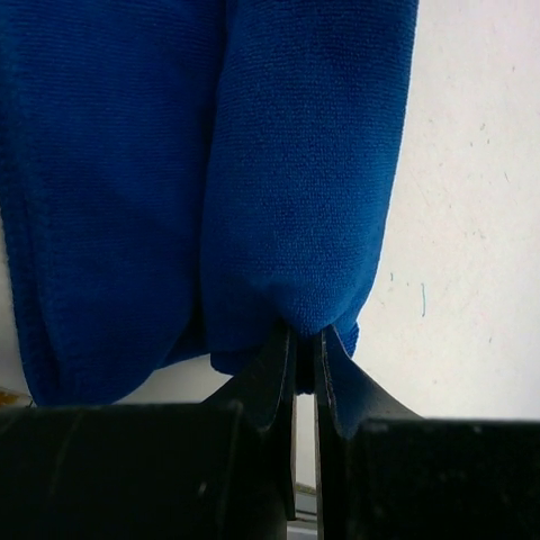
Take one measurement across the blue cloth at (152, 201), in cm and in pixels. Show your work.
Real span ≈ 10.9 cm
Opposite edges: (0, 201), (388, 201)
Span in pixels = 388 − 0 = 388 px
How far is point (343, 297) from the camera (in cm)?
12.9
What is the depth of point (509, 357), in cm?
43.9
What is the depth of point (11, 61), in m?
0.114
